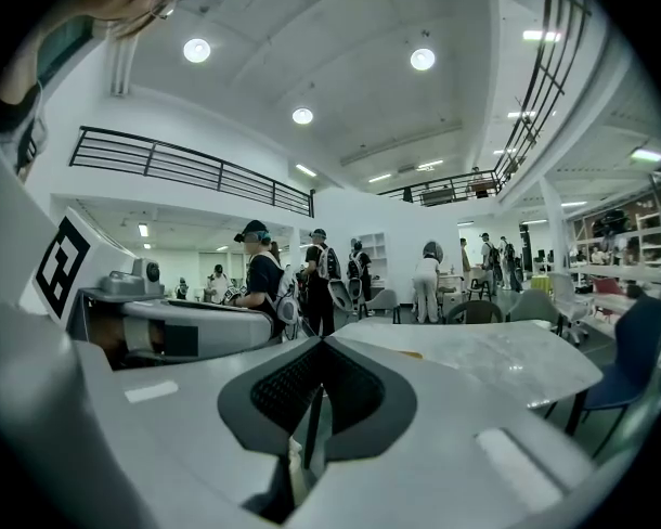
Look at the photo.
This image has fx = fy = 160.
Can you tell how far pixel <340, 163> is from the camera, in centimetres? Roughly 663.2 cm.
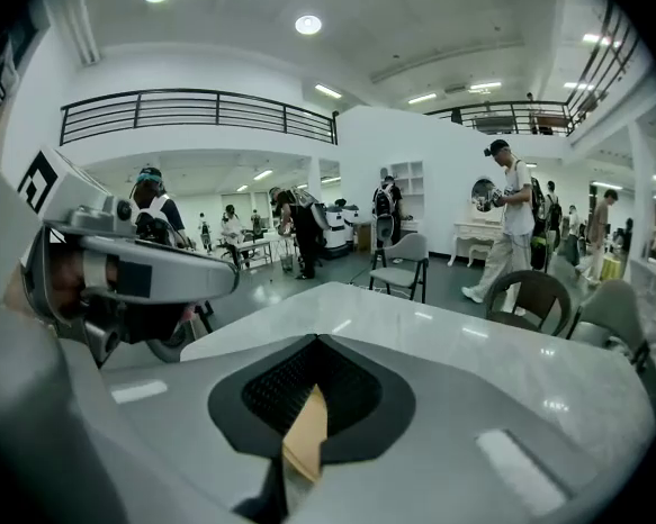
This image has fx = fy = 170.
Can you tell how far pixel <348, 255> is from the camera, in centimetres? Roughly 346.7 cm.
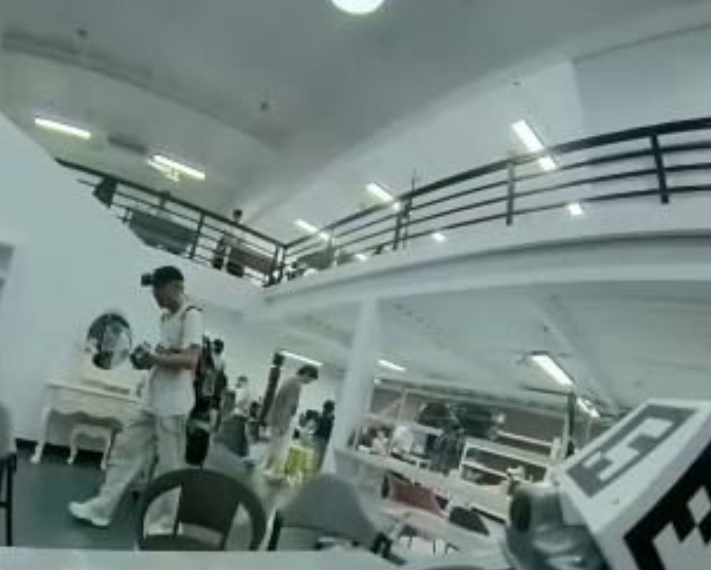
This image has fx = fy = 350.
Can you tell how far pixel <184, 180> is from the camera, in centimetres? Roughly 747.8 cm.
